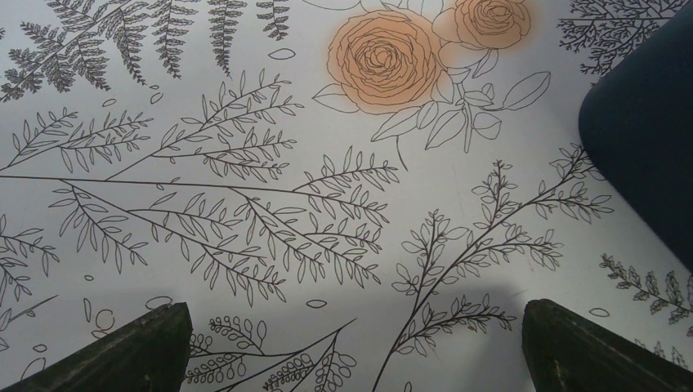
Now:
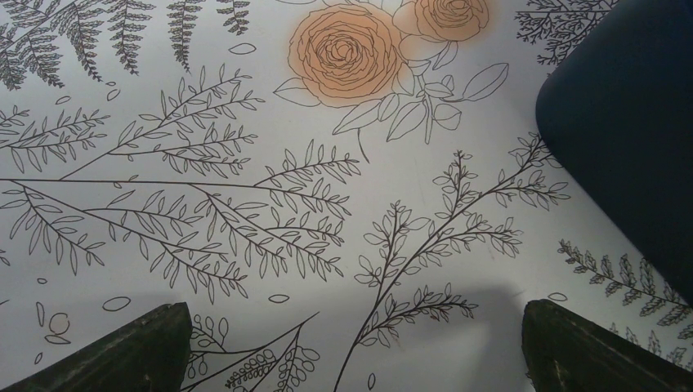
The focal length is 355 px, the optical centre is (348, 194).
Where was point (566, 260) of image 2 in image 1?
[609, 274]
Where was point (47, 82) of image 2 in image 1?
[95, 85]
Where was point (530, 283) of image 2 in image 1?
[571, 297]
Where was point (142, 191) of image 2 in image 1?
[184, 193]
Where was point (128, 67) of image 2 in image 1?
[171, 71]
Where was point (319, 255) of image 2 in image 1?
[356, 261]
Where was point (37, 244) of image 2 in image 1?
[84, 242]
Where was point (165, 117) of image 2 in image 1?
[206, 120]
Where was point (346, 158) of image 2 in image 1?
[385, 166]
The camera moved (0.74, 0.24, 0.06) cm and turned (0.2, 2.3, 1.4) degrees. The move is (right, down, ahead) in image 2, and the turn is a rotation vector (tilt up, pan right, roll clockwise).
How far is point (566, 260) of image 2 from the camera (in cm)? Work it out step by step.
Same point in image 1: (609, 274)
Lens distortion: small
With the camera's turn undone = (609, 274) rotated by (-0.2, -2.3, -1.4) degrees = (590, 267)
Disparity in x = 590 - 566 = 24 px
Pixels from centre = 590 - 348 = 242 px
Depth = (focal length × move right - pixels from centre × move ahead) / disparity = (355 × 0.74 - 242 × 0.06) / 24 = (262.7 - 14.52) / 24 = 248.18 / 24 = 10.3 cm
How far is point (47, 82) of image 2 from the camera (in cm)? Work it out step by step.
Same point in image 1: (95, 85)
Lens distortion: small
With the camera's turn undone = (95, 85) rotated by (-0.2, -2.3, -1.4) degrees = (70, 90)
Disparity in x = 70 - 47 = 23 px
Pixels from centre = 70 - 348 = -278 px
Depth = (focal length × move right - pixels from centre × move ahead) / disparity = (355 × 0.74 - (-278) × 0.06) / 23 = (262.7 - (-16.68)) / 23 = 279.38 / 23 = 12.1 cm
